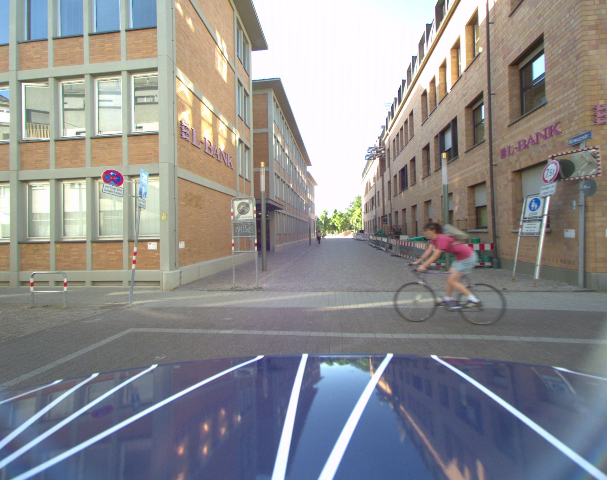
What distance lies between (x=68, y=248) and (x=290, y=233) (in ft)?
67.8

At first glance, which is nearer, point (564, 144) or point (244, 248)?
point (564, 144)

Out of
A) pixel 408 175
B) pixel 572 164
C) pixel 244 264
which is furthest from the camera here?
pixel 408 175

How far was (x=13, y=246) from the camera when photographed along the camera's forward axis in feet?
26.2

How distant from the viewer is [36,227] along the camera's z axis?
26.7 ft

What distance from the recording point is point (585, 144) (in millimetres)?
5832

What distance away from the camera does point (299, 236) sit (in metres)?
35.8

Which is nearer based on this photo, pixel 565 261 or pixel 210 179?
pixel 565 261

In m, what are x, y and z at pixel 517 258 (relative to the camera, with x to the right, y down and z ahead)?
(7.34, 0.62, 8.59)

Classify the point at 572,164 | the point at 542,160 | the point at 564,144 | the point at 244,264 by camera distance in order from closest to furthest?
the point at 572,164 < the point at 564,144 < the point at 542,160 < the point at 244,264

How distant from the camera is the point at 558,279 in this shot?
703 centimetres

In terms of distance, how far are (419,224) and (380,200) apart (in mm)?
16657

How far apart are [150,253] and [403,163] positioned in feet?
70.7

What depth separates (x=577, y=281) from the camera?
645 centimetres

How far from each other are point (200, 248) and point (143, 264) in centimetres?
204

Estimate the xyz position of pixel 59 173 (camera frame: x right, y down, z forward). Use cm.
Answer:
(-755, -207, 774)

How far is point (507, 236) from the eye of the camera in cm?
903

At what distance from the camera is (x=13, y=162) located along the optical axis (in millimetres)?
7876

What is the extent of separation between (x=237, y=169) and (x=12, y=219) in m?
8.04

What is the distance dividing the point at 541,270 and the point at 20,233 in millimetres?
15319

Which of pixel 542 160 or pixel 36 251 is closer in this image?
pixel 542 160

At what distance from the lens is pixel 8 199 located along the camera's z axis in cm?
791

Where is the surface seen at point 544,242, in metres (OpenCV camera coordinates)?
(6.15, 0.06, 6.37)
